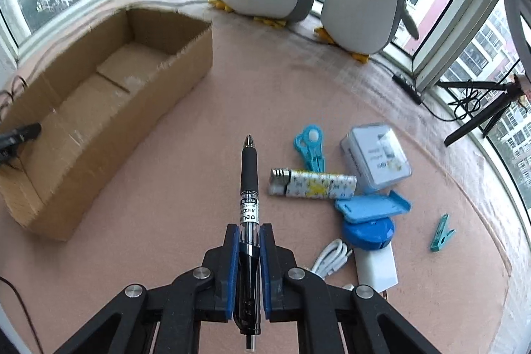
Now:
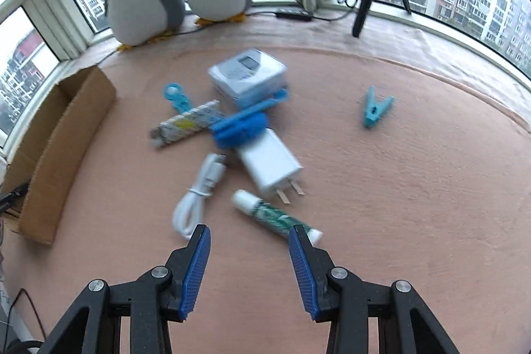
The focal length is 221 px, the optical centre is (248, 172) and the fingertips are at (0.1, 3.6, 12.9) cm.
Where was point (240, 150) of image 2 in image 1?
[369, 252]
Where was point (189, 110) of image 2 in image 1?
[325, 173]
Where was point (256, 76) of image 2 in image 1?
[389, 168]
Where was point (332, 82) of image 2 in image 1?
[423, 192]
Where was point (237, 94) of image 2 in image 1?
[373, 183]
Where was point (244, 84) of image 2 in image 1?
[381, 175]
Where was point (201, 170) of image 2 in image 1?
[328, 256]
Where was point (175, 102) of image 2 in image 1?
[309, 151]
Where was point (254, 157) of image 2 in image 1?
[377, 264]
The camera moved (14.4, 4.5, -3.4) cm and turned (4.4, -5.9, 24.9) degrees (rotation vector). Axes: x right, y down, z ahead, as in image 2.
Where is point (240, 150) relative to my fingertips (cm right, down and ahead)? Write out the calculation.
Same point in image 1: (369, 252)
Lens distortion: too large to triangulate
Estimated depth ~ 17.8 cm
Right of the camera = (x - centre x) * depth / focal length = (240 - 248) * 17.8 / 221 = -0.6 cm
Down from the camera = (y - centre y) * depth / focal length = (150 - 172) * 17.8 / 221 = -1.8 cm
From the fingertips = (right, down, depth) - fingertips = (-0.6, -1.8, 17.8) - (0.1, 3.6, 12.9) = (-0.7, -5.4, 4.9) cm
Between the fingers? no
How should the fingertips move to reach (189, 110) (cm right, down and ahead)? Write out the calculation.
Same point in image 1: (325, 173)
Lens distortion: small
Corrected for the turn = (325, 173) rotated by (-4.4, 5.9, -24.9) degrees = (347, 151)
Shift in x = 347 - 189 = 158 px
Pixels from centre = 347 - 248 = 99 px
Depth = (focal length * move right - pixels from centre * move ahead) / shift = (221 * 14.4 - 99 * (-3.4)) / 158 = (3182.4 - (-336.6)) / 158 = 3519 / 158 = 22.3 cm
Right of the camera ~ -6.3 cm
Down from the camera ~ -6.7 cm
From the fingertips = (right, down, depth) - fingertips = (-6.3, -6.7, 22.3) - (0.1, 3.6, 12.9) = (-6.4, -10.3, 9.4) cm
Between the fingers? no
